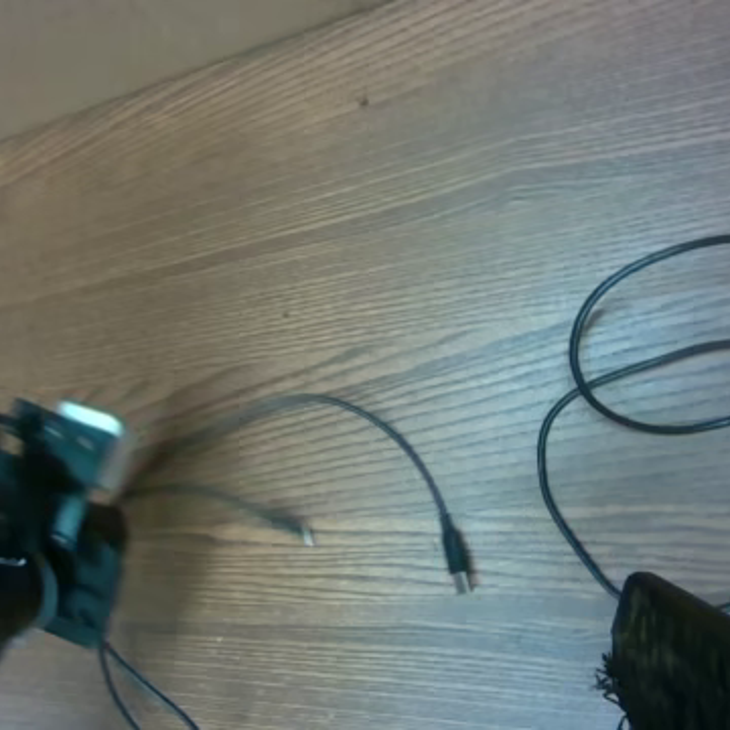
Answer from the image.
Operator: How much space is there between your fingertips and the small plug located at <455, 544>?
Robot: 14.2 inches
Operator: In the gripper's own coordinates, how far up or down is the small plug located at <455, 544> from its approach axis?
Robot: down: 8.5 inches
